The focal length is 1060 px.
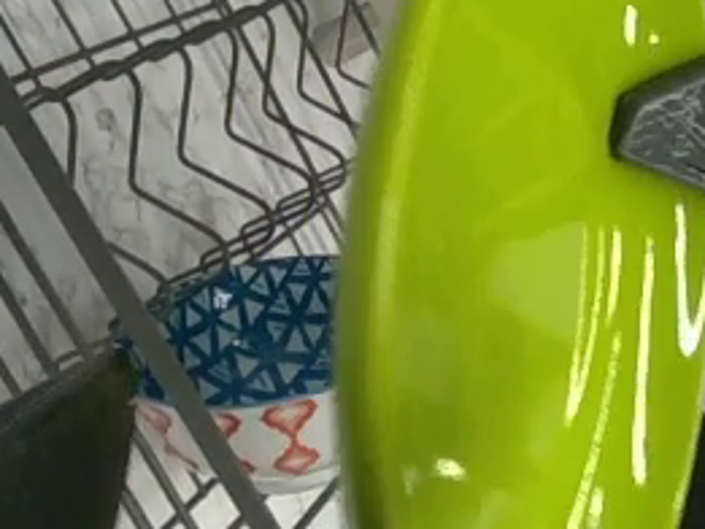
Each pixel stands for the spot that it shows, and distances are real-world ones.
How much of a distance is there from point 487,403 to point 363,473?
71 millimetres

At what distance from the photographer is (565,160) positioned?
0.197m

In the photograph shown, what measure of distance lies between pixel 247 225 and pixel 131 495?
0.490 ft

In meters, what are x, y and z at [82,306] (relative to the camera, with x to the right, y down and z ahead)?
(-0.105, 0.016, 0.423)

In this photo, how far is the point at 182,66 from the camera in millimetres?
510

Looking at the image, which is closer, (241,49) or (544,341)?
(544,341)

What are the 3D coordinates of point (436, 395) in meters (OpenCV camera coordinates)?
(0.013, 0.020, 0.161)

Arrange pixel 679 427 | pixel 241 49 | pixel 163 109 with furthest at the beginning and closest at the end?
pixel 241 49 → pixel 163 109 → pixel 679 427

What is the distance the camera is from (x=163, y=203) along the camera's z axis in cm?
47.3

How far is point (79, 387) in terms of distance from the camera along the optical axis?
0.131 metres

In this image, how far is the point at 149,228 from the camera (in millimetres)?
463

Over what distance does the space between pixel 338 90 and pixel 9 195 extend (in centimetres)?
24.3

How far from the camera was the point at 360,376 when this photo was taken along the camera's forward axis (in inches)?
4.31

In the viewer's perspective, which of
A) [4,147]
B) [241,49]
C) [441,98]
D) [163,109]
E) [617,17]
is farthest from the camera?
[241,49]

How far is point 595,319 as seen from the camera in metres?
0.210

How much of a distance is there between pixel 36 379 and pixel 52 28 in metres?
0.152

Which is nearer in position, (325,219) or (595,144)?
(595,144)

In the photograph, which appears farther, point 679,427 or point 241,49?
point 241,49

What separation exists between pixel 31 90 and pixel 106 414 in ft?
1.064

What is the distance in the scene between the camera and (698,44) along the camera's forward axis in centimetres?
21.1

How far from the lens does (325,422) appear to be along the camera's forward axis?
34.1 cm

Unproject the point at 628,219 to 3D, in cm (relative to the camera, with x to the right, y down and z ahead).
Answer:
(5.7, -0.9, 21.5)

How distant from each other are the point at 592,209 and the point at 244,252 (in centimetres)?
31.0
